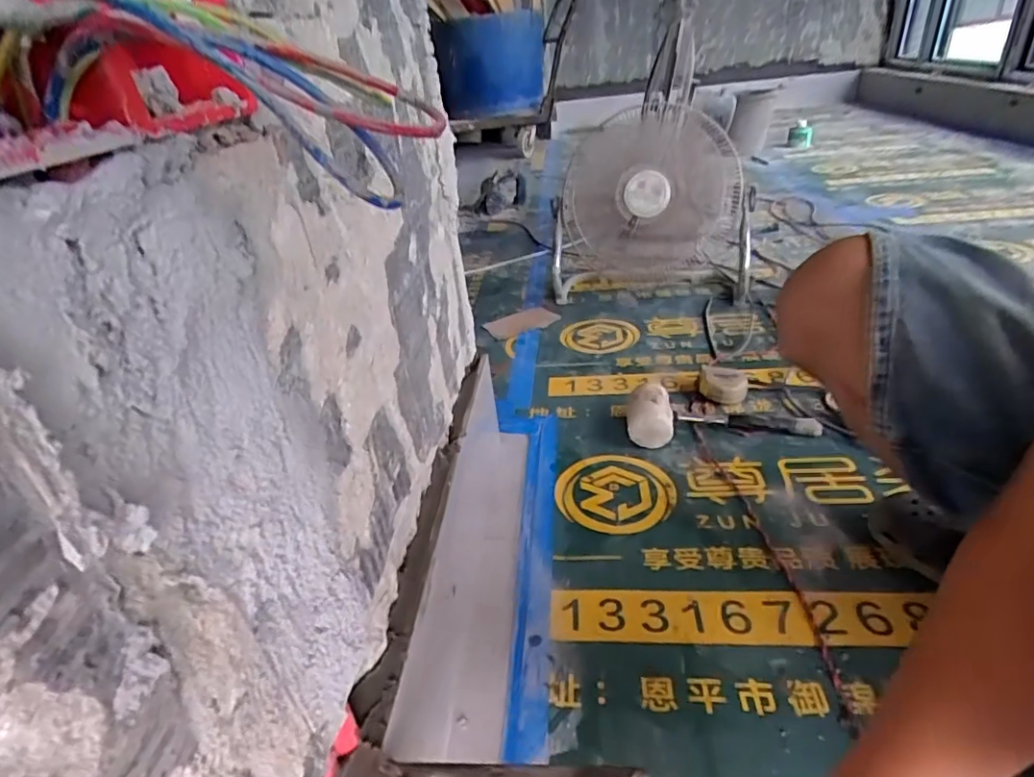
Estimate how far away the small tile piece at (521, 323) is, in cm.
131.6
